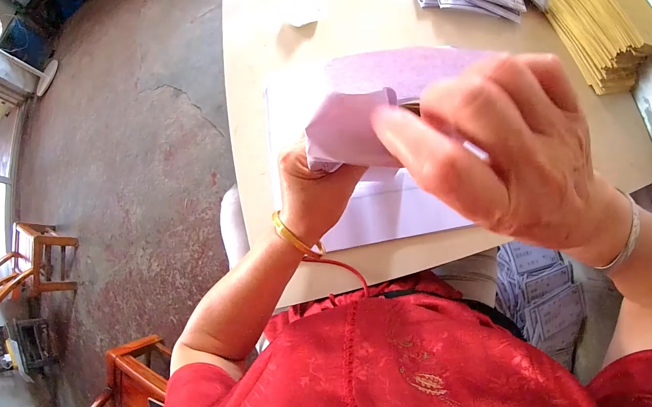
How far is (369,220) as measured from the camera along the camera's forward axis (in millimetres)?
411

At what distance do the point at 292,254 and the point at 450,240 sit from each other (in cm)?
23.3

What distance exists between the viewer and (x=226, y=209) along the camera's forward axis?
2.040 feet

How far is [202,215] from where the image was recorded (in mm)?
1195

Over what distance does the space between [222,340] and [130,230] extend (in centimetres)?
127.6

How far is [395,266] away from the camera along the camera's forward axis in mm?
412

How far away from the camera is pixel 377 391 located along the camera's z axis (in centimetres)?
19.9

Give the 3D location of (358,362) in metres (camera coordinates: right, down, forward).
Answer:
(0.024, 0.131, 0.230)

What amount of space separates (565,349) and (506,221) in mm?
1131

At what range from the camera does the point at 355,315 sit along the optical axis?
29.4 centimetres

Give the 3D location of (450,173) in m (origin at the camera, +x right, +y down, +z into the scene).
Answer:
(0.040, -0.010, 0.095)

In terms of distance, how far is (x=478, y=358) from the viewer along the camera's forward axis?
0.205 metres

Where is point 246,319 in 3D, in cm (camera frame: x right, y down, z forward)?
(-8.7, 12.1, 30.4)

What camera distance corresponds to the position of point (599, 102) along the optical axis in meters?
0.398

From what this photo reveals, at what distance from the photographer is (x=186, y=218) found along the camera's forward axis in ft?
3.939
